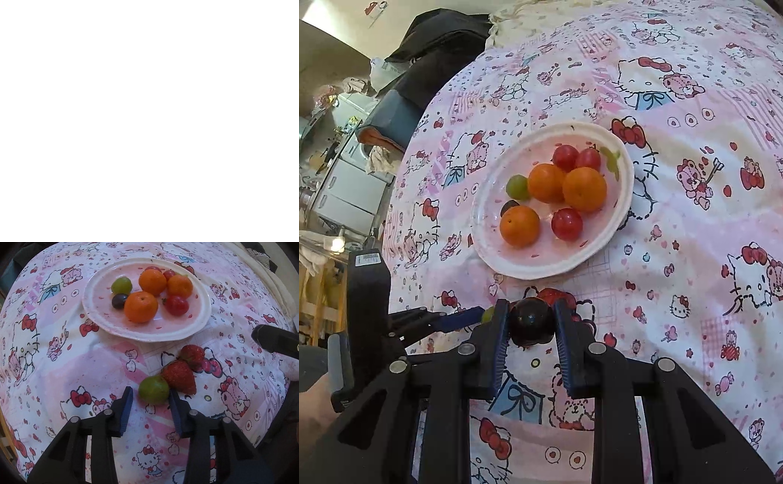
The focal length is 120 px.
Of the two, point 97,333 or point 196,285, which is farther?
point 196,285

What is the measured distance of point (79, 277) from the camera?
139mm

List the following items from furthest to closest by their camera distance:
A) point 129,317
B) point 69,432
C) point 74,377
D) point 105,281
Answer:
1. point 105,281
2. point 129,317
3. point 74,377
4. point 69,432

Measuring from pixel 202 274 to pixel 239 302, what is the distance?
0.112m

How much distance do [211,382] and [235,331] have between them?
0.107m

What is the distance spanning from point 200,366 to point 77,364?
0.152m

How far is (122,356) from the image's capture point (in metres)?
0.128

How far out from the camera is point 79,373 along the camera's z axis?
0.107 meters

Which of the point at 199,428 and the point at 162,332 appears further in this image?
the point at 162,332

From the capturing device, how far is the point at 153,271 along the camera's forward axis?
0.133m

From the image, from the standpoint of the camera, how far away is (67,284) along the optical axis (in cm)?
13.2

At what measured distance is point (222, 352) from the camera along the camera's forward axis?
5.89 inches

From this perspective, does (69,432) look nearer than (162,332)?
Yes

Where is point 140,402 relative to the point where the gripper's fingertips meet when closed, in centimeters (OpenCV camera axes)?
(-1.0, 1.0, -0.9)

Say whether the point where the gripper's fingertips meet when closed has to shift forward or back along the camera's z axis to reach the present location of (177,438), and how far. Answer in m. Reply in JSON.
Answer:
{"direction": "back", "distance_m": 0.036}

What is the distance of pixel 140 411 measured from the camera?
0.118m

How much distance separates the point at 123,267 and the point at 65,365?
0.198 metres

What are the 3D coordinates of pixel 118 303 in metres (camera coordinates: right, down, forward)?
(-0.044, -0.080, 0.139)

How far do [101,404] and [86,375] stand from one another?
0.116ft

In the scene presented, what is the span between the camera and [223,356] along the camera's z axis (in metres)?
0.148

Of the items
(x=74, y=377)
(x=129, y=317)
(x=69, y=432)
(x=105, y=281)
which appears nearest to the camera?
(x=69, y=432)

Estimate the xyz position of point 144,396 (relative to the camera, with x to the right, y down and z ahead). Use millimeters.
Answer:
(-5, 36, 112)

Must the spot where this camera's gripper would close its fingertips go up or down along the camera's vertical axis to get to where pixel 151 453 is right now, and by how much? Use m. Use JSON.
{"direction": "down", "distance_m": 0.058}

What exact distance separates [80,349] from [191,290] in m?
0.180

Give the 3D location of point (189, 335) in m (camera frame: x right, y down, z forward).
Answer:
(0.045, -0.030, 0.124)

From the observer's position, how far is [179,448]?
88 millimetres

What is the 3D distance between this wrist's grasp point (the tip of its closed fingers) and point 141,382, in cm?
1.9
